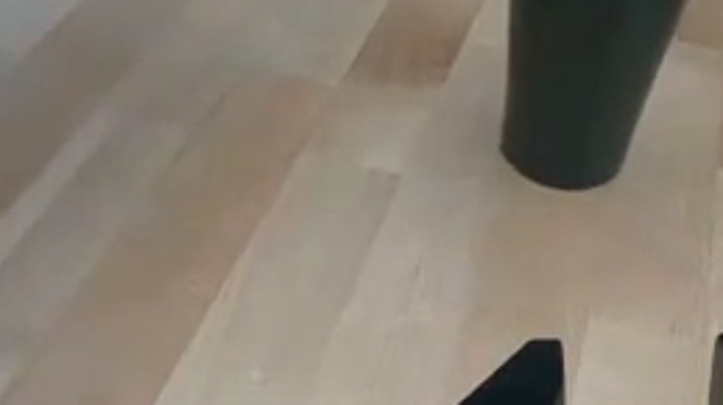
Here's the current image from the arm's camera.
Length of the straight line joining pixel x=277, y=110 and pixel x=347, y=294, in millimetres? About 115 millimetres.
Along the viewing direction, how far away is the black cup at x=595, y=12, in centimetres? 33.3 centimetres.
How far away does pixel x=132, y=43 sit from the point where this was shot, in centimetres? 47.4 centimetres.
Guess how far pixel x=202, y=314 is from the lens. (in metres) The camera is 0.357 metres from pixel x=202, y=314.
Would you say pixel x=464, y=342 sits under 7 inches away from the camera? no
